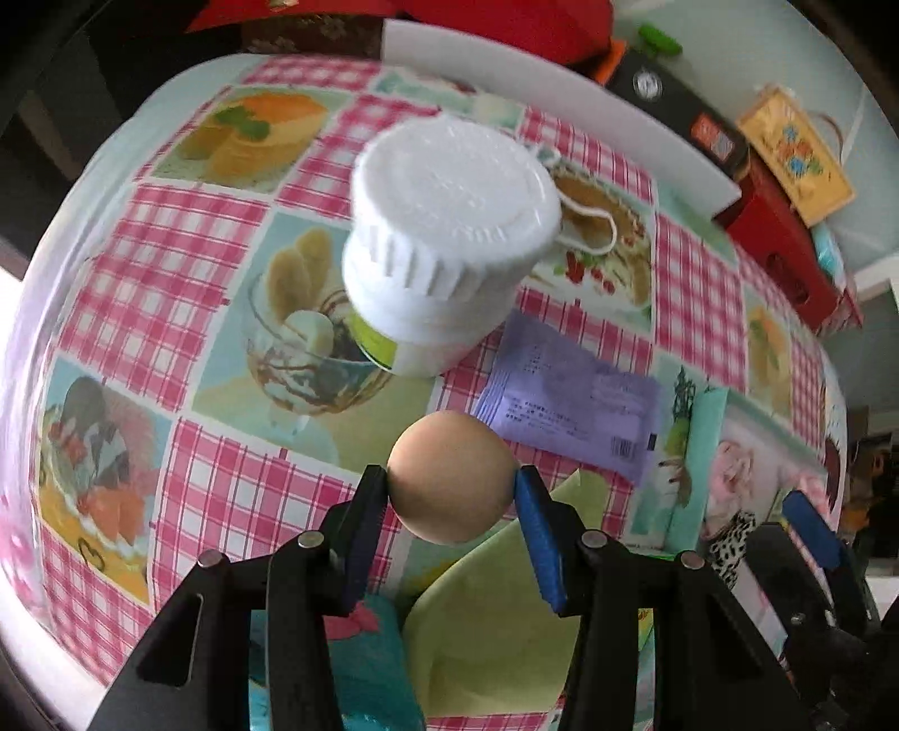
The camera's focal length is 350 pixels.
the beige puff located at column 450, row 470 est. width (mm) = 46
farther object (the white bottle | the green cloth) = green cloth
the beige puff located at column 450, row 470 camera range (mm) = 114
